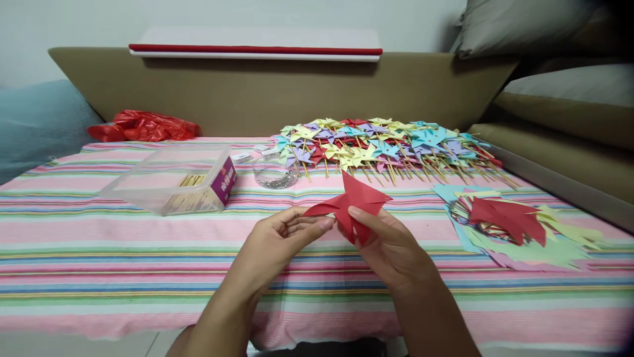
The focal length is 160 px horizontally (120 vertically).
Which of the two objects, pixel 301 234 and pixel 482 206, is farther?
pixel 482 206

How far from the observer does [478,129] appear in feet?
1.800

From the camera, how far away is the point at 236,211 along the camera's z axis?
343 mm

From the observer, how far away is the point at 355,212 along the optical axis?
19.6 cm

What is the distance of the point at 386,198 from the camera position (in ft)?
0.708

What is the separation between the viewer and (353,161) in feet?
1.523

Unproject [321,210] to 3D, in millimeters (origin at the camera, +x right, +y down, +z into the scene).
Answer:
(12, 48, 186)

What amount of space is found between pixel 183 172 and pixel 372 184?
527mm

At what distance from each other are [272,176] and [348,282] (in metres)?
0.347

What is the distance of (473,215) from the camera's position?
0.317 metres

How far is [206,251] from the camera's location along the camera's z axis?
27.3 centimetres

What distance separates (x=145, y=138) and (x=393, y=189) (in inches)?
36.74

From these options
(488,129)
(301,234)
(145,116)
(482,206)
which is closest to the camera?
(301,234)

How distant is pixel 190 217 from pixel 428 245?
478 mm

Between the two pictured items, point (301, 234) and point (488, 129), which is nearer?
point (301, 234)

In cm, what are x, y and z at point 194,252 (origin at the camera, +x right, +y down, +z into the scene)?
(-20.0, 16.6, 27.2)

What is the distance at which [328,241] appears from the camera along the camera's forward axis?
0.295 metres

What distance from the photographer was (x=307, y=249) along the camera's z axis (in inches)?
11.46

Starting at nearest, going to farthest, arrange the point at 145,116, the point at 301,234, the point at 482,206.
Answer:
the point at 301,234
the point at 482,206
the point at 145,116

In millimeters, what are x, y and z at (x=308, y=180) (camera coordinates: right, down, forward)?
(-5, 3, 450)

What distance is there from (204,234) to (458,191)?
60.2 cm

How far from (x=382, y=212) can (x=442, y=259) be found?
0.171 metres
